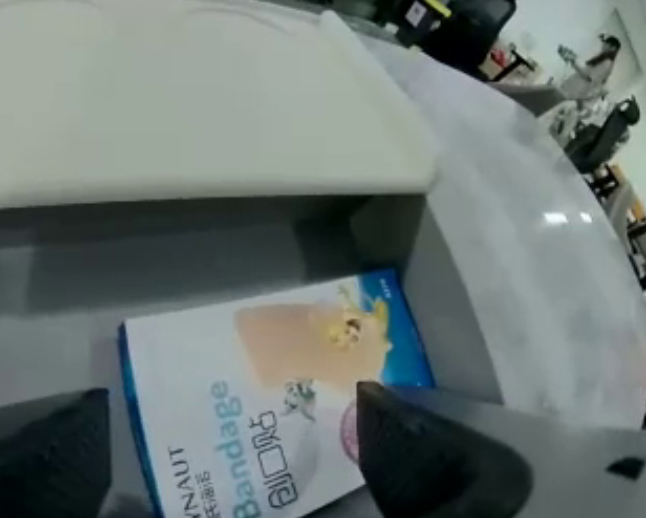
[request] What's the camera depth reading for point <479, 74>?
(A) 200.4 centimeters
(B) 96.7 centimeters
[reply] (A)
[request] What's the camera depth reading for point <30, 154>?
(A) 6.0 centimeters
(B) 9.5 centimeters
[reply] (A)
[request] What's the camera depth reading for point <280, 45>?
(A) 9.5 centimeters
(B) 21.6 centimeters
(C) 14.3 centimeters
(D) 32.5 centimeters
[reply] (C)
[request] What's the camera depth reading for point <208, 3>?
(A) 6.9 centimeters
(B) 13.7 centimeters
[reply] (B)
[request] What's the camera depth reading for point <296, 414>?
(A) 11.1 centimeters
(B) 21.3 centimeters
[reply] (A)
[request] What's the camera depth reading for point <70, 273>?
(A) 20.8 centimeters
(B) 4.7 centimeters
(C) 9.9 centimeters
[reply] (C)
[request] Less than 20 centimeters between the lens and point <288, 141>?
(A) Yes
(B) No
[reply] (A)
[request] How much distance lies between point <30, 154> and point <280, 45>, point to point?
(A) 4.3 centimeters
(B) 23.2 centimeters
(C) 13.2 centimeters
(D) 7.5 centimeters
[reply] (C)
